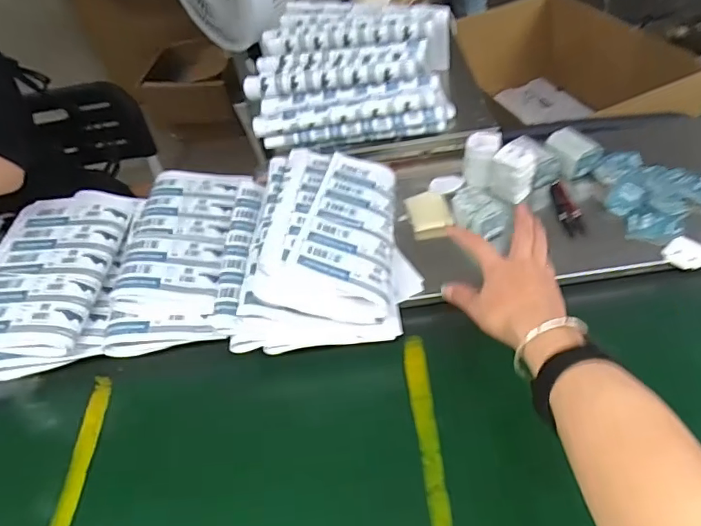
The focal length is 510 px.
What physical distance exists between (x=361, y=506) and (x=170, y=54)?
2.246 metres

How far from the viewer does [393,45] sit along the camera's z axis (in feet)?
2.433

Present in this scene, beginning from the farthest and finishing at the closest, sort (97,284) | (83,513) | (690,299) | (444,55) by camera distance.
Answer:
1. (444,55)
2. (97,284)
3. (690,299)
4. (83,513)

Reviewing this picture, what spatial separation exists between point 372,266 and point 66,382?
0.386 metres

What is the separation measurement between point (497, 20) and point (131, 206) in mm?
1448

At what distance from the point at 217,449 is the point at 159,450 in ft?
0.186

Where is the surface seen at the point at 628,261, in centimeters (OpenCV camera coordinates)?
(32.2, -0.1, 57.6)

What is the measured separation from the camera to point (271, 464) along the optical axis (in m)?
0.556

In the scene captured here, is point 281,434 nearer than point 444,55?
Yes

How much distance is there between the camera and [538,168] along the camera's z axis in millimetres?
646

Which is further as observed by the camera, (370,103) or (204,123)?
(204,123)

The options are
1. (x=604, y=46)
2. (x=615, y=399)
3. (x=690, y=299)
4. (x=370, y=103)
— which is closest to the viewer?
(x=615, y=399)

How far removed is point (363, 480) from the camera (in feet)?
1.847

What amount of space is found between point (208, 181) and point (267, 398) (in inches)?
12.88

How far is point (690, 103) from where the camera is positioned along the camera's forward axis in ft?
3.647

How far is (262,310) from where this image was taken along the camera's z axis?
52.7 centimetres

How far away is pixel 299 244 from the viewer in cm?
53.7

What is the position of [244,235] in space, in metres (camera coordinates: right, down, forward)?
(-0.126, -0.033, 0.623)

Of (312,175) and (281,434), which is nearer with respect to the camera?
(281,434)

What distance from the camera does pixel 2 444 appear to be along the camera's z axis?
0.766 meters

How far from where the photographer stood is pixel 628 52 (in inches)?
50.41

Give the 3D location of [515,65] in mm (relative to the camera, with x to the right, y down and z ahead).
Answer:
(567, -677, 1754)

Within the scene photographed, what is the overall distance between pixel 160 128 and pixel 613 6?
2.076m
